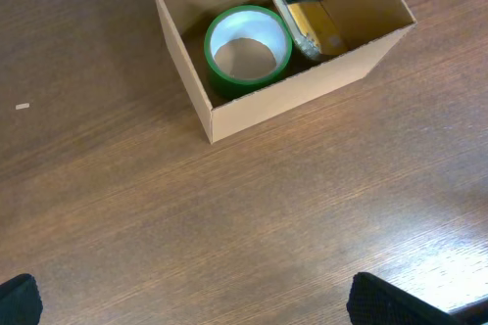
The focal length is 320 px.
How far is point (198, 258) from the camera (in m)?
0.343
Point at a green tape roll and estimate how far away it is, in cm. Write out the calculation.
Location: (247, 23)
Edge pixels: (207, 63), (287, 31)
Size in the image = sqrt((287 - 207)^2 + (63 - 31)^2) = 86 px
Actual size: about 8.6 cm
Distance from the camera = focal length * actual size / size in the image = 320 * 8.6 / 86 = 32.0 cm
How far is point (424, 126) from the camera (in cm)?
35.2
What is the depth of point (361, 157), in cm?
35.1
